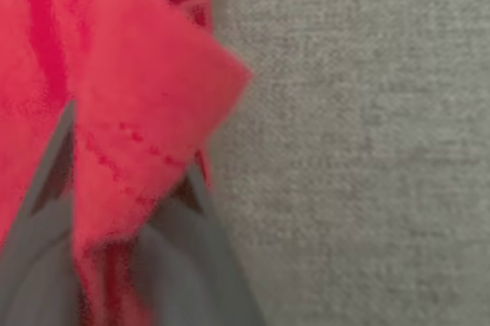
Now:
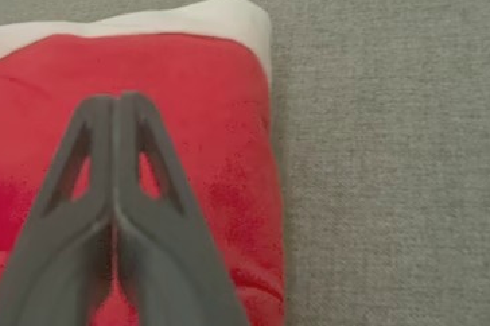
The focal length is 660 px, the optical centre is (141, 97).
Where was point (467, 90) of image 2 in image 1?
[280, 141]
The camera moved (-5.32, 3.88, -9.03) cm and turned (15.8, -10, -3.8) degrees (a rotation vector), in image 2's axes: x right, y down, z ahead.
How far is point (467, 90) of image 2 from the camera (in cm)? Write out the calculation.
Same point in image 1: (280, 141)
Lens distortion: small
Without the rotation = (280, 141) rotated by (-15.8, 10, 3.8) degrees = (410, 355)
Shift in y = 355 - 90 = 265 px
Pixels from centre = 355 - 97 = 258 px
Depth = (focal length * move down - pixels from centre * move ahead) / shift = (660 * 3.88 - 258 * (-9.03)) / 265 = (2560.8 - (-2329.74)) / 265 = 4890.54 / 265 = 18.5 cm
